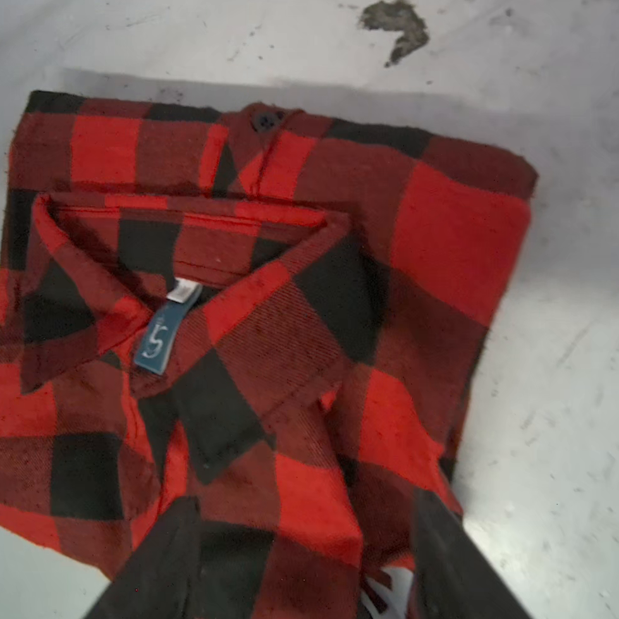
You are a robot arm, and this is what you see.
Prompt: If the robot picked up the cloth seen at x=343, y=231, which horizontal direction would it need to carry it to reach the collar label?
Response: Left

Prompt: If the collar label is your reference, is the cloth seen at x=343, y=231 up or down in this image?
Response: Up

